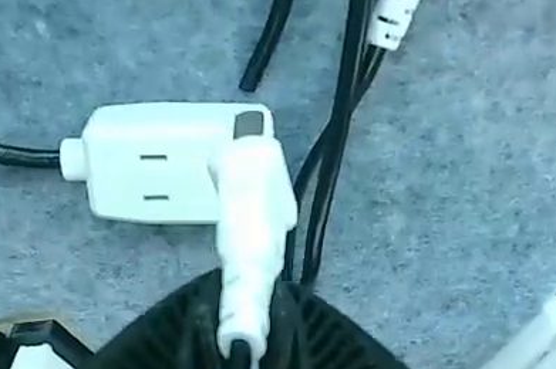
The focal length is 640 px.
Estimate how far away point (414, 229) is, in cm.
20.4
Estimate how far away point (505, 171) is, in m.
0.197
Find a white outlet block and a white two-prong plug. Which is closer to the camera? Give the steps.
White outlet block: at (161, 163), depth ~ 16.3 cm
White two-prong plug: at (253, 215), depth ~ 12.4 cm
Compare the depths: 12.4 < 16.3
Answer: white two-prong plug
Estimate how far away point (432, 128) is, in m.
0.188
